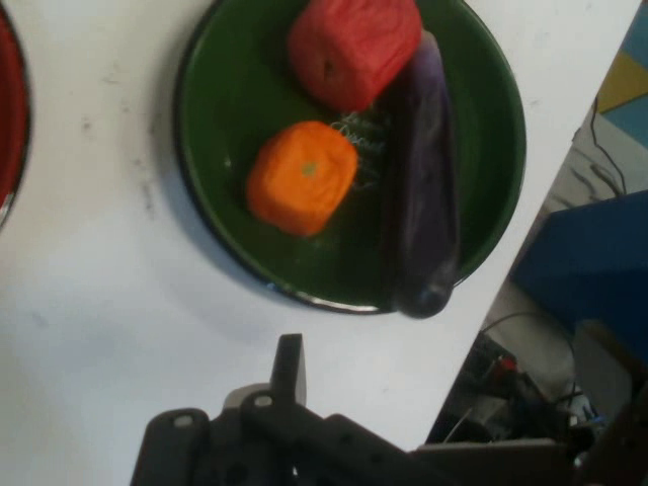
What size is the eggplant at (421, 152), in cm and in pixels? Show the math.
Real size: about 17.4 cm
Endpoints: (421, 41), (421, 318)
Apparent size = 318 - 41 = 277 px
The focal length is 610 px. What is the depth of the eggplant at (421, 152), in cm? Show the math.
Distance = focal length * real size / apparent size = 610 * 17.4 / 277 = 38.3 cm
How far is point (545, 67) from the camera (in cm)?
46.0
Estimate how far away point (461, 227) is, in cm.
41.2
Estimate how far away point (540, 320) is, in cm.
108.2
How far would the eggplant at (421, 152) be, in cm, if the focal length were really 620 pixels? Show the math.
Distance = focal length * real size / apparent size = 620 * 17.4 / 277 = 38.9 cm
